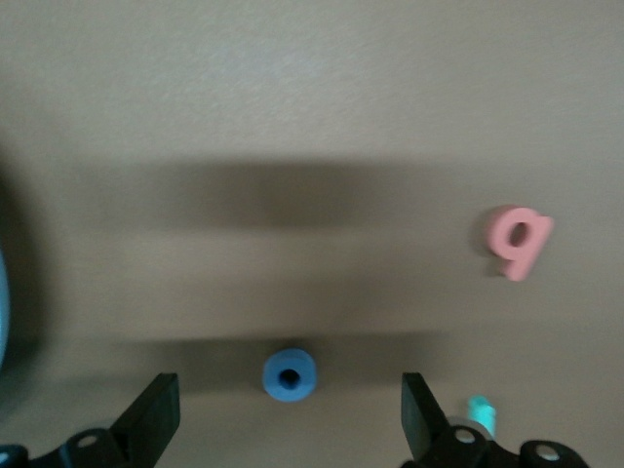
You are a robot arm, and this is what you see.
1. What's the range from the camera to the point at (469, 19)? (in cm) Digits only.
15.0
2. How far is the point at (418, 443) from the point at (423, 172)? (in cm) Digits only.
10.6
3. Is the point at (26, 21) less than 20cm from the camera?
Yes
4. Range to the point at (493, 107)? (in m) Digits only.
0.161
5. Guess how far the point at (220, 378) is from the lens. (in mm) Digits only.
183
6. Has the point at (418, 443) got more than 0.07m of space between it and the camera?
Yes
